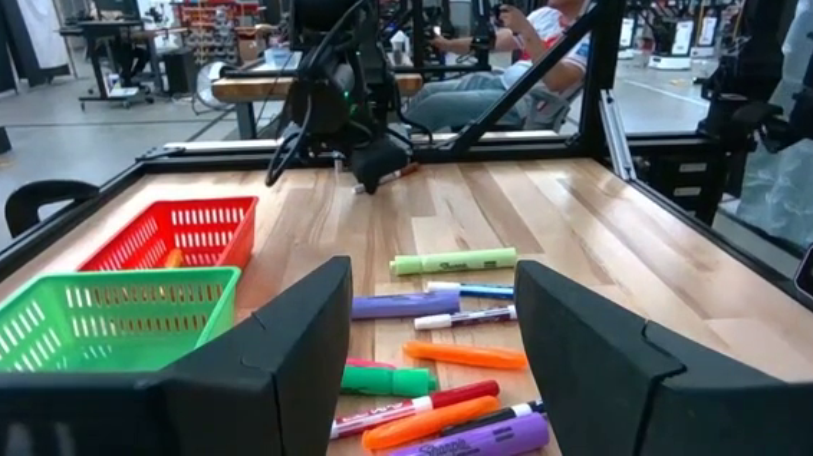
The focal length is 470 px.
Along the hand's own axes, what displacement gets it to the marker at (351, 425)?
a: right: 4.1 cm, then up: 16.7 cm, then forward: 12.1 cm
b: right: 4.1 cm, then down: 16.7 cm, then forward: 12.1 cm
c: left: 4.1 cm, then up: 16.7 cm, then forward: 12.1 cm
d: left: 4.1 cm, then down: 16.7 cm, then forward: 12.1 cm
d: left: 4.1 cm, then down: 16.7 cm, then forward: 12.1 cm

What is the Euclidean distance from the gripper fingertips to the green basket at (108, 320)?
a: 34.9 cm
b: 70.8 cm
a: 34.9 cm

